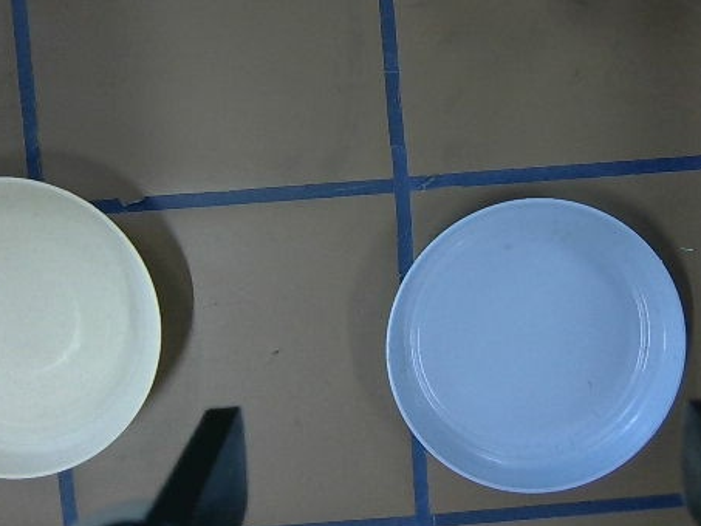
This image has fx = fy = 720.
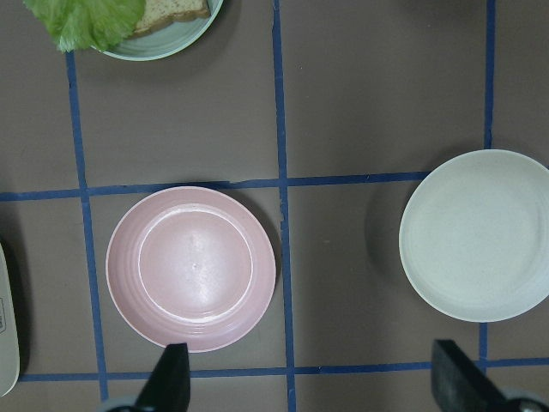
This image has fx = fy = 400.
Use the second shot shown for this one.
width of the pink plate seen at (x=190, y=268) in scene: 204 mm
